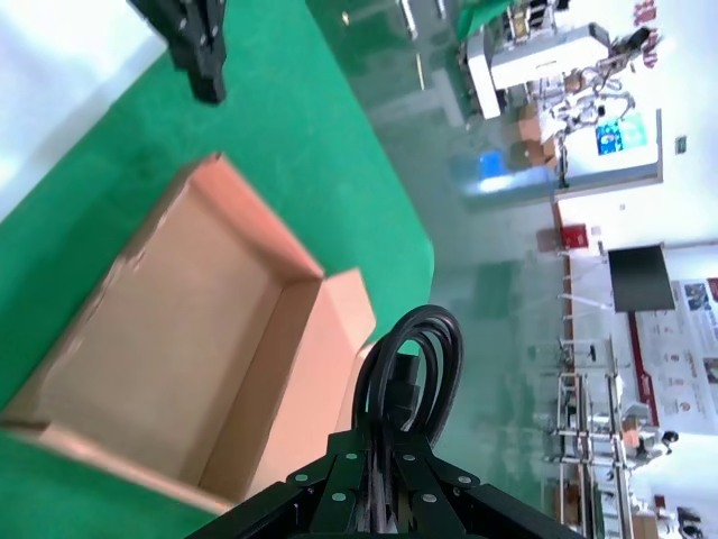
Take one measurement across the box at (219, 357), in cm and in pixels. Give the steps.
Real span ≈ 25.5 cm
Endpoints: (130, 479), (301, 246)
Span in pixels = √((301 - 130)² + (479 - 246)²) = 289 px
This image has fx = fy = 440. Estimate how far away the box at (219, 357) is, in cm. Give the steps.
Depth = focal length · real span / span in pixels = 440 · 25.5 / 289 = 38.8 cm
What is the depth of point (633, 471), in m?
4.330
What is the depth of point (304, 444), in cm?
47.7
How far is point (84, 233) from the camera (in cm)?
32.7
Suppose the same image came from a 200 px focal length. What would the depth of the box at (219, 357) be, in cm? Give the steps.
Depth = focal length · real span / span in pixels = 200 · 25.5 / 289 = 17.6 cm
